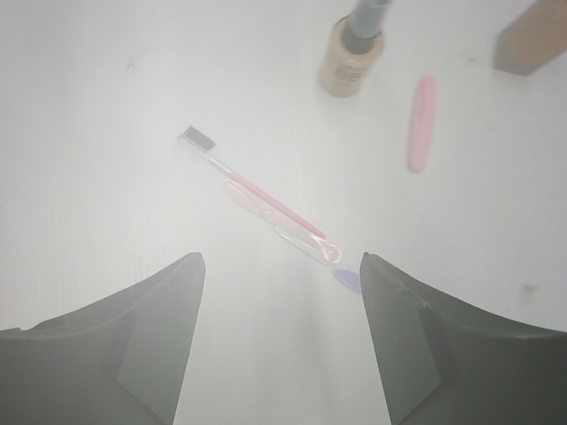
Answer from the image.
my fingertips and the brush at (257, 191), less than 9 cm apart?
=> no
